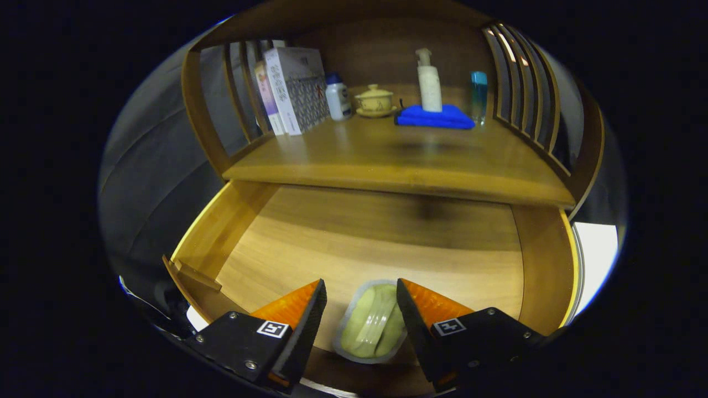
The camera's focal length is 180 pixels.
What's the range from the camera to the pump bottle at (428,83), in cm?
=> 26.1cm.
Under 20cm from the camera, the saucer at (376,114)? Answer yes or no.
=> No.
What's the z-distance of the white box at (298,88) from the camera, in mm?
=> 274mm.
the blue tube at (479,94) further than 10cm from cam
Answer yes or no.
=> Yes.
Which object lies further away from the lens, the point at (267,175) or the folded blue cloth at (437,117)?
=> The folded blue cloth at (437,117).
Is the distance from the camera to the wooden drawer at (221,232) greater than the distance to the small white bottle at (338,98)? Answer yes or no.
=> No.
